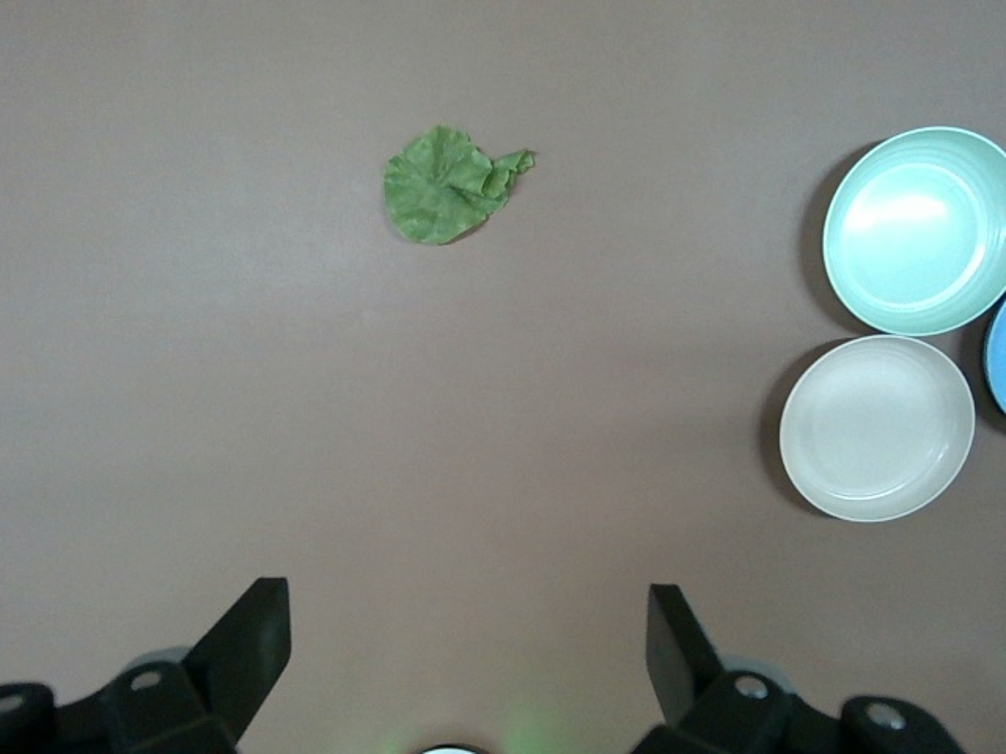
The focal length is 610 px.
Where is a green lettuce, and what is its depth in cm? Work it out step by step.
Position in the image: (445, 186)
Opposite edges: (420, 137), (486, 219)
Apparent size = √((486 - 420)² + (219 - 137)²) = 105 px
True size ≈ 10.2 cm
Distance = focal length × true size / apparent size = 610 × 10.2 / 105 = 59.3 cm
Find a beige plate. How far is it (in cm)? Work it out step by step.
Position in the image: (877, 428)
Opposite edges: (778, 429), (973, 429)
Apparent size = 973 - 778 = 195 px
True size ≈ 20.0 cm
Distance = focal length × true size / apparent size = 610 × 20.0 / 195 = 62.6 cm
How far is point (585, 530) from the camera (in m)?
0.668
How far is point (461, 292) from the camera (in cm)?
62.8
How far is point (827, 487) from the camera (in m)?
0.643
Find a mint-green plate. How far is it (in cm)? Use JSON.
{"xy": [917, 231], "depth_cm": 60.2}
